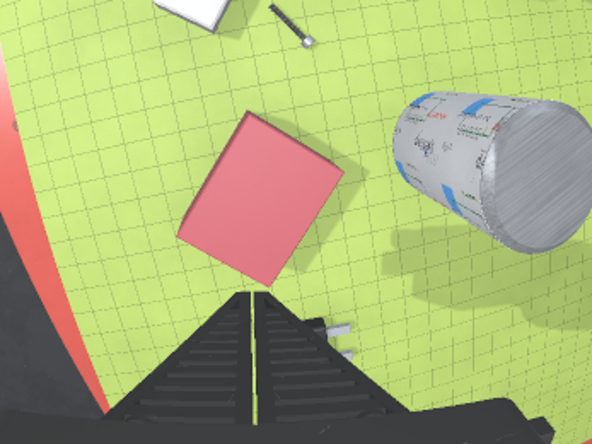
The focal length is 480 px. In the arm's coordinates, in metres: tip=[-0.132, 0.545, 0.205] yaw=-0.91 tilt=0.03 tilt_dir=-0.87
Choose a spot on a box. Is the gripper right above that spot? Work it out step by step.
Box: pixel (258, 200)
Spot straight below the gripper: (244, 208)
Gap right in the image ≈ 0.007 m
Gap up in the image ≈ 0.004 m
Image right, in the arm's axes = (cos(yaw), sin(yaw)) = (cos(-0.91), sin(-0.91)) = (0.614, -0.790)
Image up, in the arm's axes = (-sin(yaw), cos(yaw)) = (0.790, 0.614)
Move = gap right * image right + gap up * image up = 0.007 * (0.614, -0.790) + 0.004 * (0.790, 0.614) = (0.007, -0.003) m
Target = tip + move = (-0.132, 0.545) + (0.007, -0.003) = (-0.125, 0.542) m
Length of the move = sqrt(0.007^2 + (-0.003)^2) = 0.008 m
Lined up (within 0.02 m)? 0.008 < 0.02, so yes
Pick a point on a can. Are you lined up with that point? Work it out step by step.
Can: pixel (502, 164)
Spot straight below the gripper: (244, 208)
Gap right in the image ≈ 0.099 m
Gap up in the image ≈ 0.034 m
Image right, in the arm's axes = (cos(yaw), sin(yaw)) = (cos(-0.91), sin(-0.91)) = (0.614, -0.790)
Image up, in the arm's axes = (-sin(yaw), cos(yaw)) = (0.790, 0.614)
Move = gap right * image right + gap up * image up = 0.099 * (0.614, -0.790) + 0.034 * (0.790, 0.614) = (0.088, -0.057) m
Target = tip + move = (-0.132, 0.545) + (0.088, -0.057) = (-0.044, 0.488) m
Length of the move = sqrt(0.088^2 + (-0.057)^2) = 0.105 m
Lined up (within 0.02 m)? 0.105 >= 0.02, so no
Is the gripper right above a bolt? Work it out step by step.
Bolt: pixel (292, 26)
Spot straight below the gripper: (244, 208)
Gap right in the image ≈ 0.030 m
Gap up in the image ≈ 0.098 m
Image right, in the arm's axes = (cos(yaw), sin(yaw)) = (cos(-0.91), sin(-0.91)) = (0.614, -0.790)
Image up, in the arm's axes = (-sin(yaw), cos(yaw)) = (0.790, 0.614)
Move = gap right * image right + gap up * image up = 0.030 * (0.614, -0.790) + 0.098 * (0.790, 0.614) = (0.096, 0.036) m
Target = tip + move = (-0.132, 0.545) + (0.096, 0.036) = (-0.036, 0.581) m
Length of the move = sqrt(0.096^2 + 0.036^2) = 0.103 m
Lined up (within 0.02 m)? 0.103 >= 0.02, so no
